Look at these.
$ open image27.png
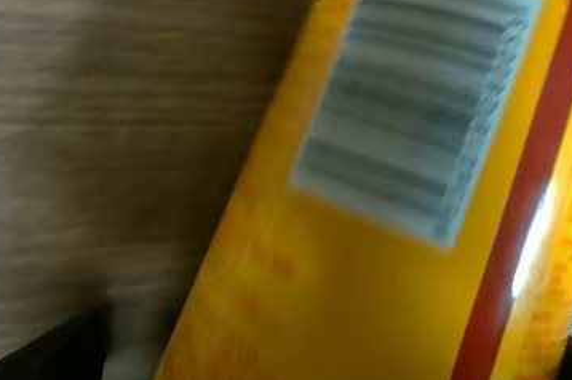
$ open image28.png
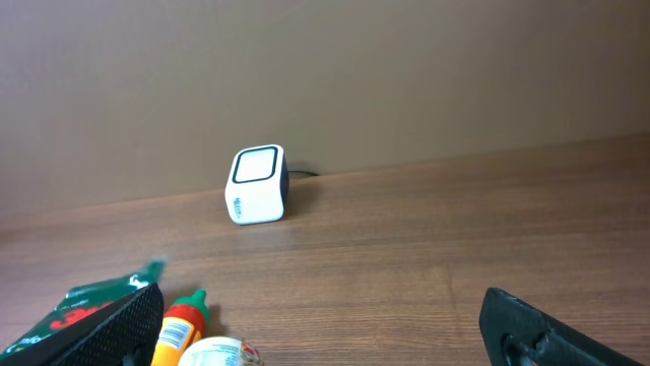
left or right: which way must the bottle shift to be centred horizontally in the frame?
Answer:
right
